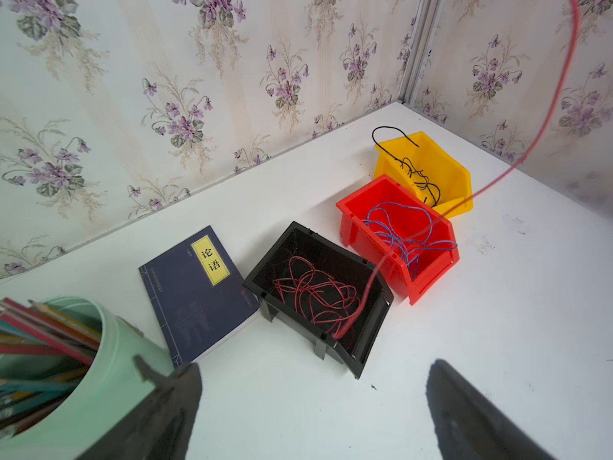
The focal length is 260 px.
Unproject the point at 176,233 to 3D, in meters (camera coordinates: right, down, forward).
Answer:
(-0.241, 0.006, 0.487)

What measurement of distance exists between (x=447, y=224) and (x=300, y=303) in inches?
10.03

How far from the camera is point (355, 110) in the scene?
29.35 inches

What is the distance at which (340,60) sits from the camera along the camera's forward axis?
61.8 cm

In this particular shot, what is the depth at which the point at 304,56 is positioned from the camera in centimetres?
55.8

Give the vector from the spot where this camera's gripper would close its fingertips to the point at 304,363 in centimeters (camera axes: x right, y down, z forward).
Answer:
(-0.5, 12.2, 26.0)

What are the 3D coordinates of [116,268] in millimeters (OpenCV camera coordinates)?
(-319, 61, 445)

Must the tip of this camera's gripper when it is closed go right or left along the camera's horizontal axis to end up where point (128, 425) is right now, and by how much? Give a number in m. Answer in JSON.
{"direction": "left", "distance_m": 0.048}

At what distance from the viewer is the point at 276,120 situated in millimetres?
606

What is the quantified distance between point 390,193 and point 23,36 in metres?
0.543

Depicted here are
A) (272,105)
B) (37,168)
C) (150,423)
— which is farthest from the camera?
(272,105)

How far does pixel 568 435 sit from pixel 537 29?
0.702 m

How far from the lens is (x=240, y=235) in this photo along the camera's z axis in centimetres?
48.3

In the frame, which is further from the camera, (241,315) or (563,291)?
(563,291)

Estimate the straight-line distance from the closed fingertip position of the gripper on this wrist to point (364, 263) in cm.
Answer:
27.5

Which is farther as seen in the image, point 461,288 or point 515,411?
point 461,288

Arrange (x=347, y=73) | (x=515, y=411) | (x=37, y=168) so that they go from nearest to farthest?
(x=515, y=411) → (x=37, y=168) → (x=347, y=73)

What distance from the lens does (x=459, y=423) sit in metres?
0.074

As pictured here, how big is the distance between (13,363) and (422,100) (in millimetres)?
979

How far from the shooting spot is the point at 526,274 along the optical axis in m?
0.432

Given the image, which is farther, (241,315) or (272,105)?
(272,105)

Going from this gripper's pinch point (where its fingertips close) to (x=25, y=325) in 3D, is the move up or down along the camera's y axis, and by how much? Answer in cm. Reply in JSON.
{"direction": "down", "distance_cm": 2.6}

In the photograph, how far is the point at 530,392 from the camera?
1.088 ft

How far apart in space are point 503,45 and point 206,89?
0.681m

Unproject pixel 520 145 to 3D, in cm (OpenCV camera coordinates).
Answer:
(55.3, -20.6, 64.7)

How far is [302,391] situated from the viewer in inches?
13.24

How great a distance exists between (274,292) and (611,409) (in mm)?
466
